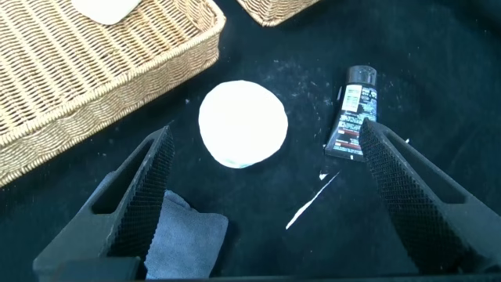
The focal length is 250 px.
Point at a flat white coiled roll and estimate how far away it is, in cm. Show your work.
Location: (243, 124)
Edge pixels: (201, 135), (284, 108)
Size in the image = sqrt((284 - 201)^2 + (135 - 108)^2) = 87 px
Actual size ≈ 10.5 cm
Depth = focal length * actual size / size in the image = 250 * 10.5 / 87 = 30.2 cm
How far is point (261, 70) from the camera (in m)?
0.37
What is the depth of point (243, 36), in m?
0.38
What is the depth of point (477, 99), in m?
0.43
